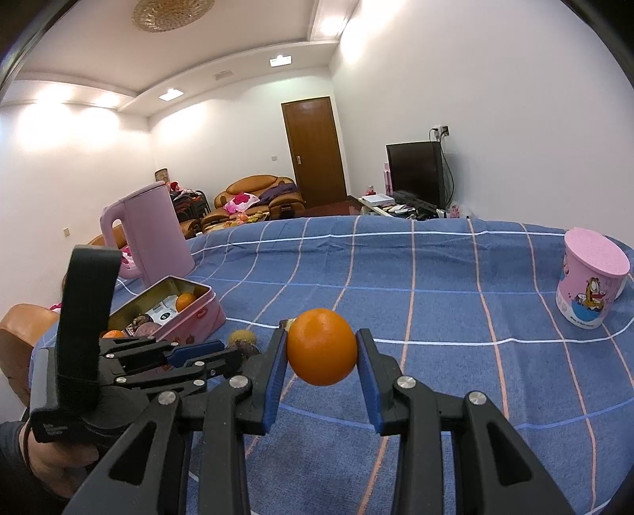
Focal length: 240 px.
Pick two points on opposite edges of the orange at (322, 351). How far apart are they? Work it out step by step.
True span ≈ 3.8 cm
Opposite edges: (322, 308), (322, 386)
Span in pixels = 386 − 308 = 78 px
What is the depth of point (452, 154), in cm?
127.7
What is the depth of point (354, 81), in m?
2.458
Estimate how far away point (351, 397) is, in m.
0.173
